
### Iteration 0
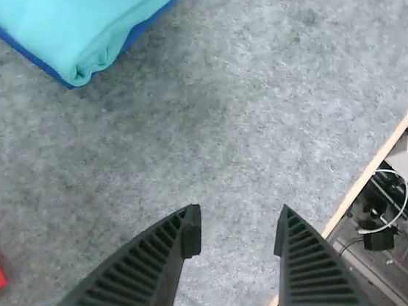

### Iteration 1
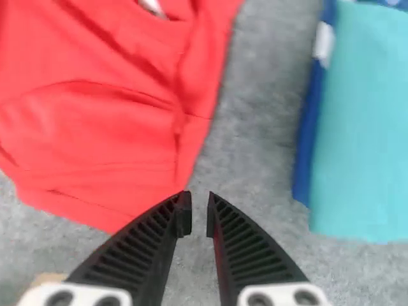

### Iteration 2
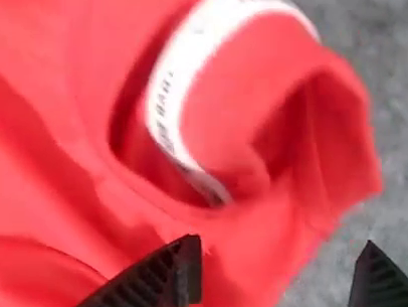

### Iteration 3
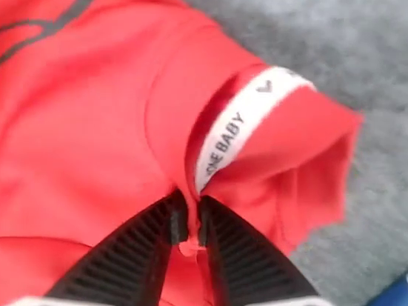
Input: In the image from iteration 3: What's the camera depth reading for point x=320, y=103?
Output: 4.4 inches
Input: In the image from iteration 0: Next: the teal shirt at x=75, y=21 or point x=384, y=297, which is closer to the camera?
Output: the teal shirt at x=75, y=21
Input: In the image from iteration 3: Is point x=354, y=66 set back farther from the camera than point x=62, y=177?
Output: no
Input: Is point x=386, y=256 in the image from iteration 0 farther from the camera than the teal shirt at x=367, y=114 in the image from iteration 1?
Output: yes
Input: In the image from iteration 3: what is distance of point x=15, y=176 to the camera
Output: 5.7 inches
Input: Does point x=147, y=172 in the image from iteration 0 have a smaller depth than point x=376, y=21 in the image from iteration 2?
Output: no
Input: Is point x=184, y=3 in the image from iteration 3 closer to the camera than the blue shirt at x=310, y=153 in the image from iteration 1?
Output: yes
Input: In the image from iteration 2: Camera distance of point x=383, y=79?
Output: 5.0 inches
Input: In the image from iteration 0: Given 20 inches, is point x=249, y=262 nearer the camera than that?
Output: yes
